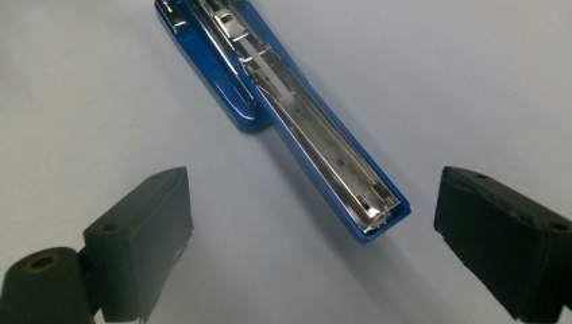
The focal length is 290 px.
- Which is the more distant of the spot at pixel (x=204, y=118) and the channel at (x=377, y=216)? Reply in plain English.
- Of the spot at pixel (x=204, y=118) and the channel at (x=377, y=216), the more remote from the camera is the spot at pixel (x=204, y=118).
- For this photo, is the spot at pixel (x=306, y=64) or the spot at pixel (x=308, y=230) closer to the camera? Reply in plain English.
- Of the two, the spot at pixel (x=306, y=64) and the spot at pixel (x=308, y=230), the one nearest the camera is the spot at pixel (x=308, y=230).
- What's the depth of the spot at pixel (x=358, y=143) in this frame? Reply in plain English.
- The spot at pixel (x=358, y=143) sits 12.7 centimetres from the camera.
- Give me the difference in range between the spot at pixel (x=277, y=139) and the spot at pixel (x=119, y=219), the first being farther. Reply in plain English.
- The depth gap between the spot at pixel (x=119, y=219) and the farther spot at pixel (x=277, y=139) is 10.1 centimetres.
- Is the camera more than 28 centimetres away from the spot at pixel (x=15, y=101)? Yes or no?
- No.
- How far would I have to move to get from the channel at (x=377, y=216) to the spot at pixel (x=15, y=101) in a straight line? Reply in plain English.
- The actual distance between the channel at (x=377, y=216) and the spot at pixel (x=15, y=101) is close to 22.6 centimetres.
